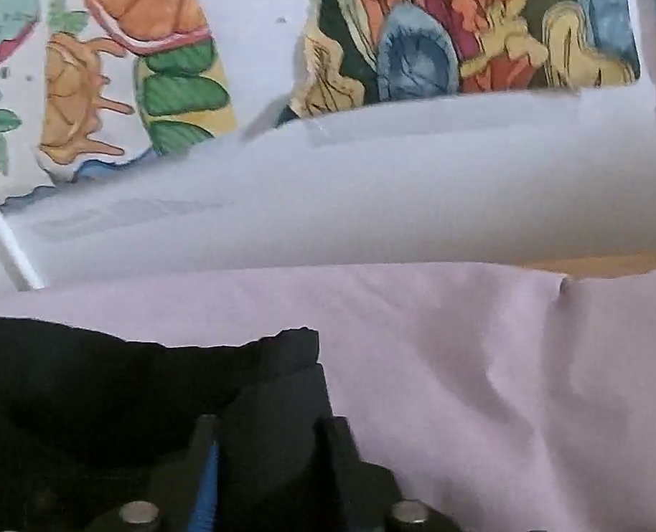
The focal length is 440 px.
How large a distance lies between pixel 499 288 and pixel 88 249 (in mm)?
324

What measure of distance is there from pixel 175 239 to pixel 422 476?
0.251 meters

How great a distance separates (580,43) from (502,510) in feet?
0.813

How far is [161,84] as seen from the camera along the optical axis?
0.254m

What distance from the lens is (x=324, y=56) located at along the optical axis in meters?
0.241

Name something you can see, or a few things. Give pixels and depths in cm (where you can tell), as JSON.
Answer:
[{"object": "pink sheet", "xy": [602, 425], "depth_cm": 15.3}, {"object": "black garment", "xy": [80, 410]}]

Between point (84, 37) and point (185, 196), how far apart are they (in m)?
0.140

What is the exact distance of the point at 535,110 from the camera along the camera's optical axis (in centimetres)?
23.7

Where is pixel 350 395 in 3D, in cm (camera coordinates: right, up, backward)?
(1.1, -5.9, -19.5)

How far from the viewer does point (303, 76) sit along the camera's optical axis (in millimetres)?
249

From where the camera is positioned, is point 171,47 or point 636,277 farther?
point 171,47

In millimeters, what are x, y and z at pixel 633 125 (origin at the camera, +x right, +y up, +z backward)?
(198, 95, -223)

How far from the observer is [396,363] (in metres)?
0.204

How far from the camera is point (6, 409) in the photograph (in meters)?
0.148

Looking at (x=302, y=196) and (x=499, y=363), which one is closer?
(x=499, y=363)

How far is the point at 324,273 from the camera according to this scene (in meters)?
0.253

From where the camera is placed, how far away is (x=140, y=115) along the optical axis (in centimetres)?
26.7

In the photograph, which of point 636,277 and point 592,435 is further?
point 636,277
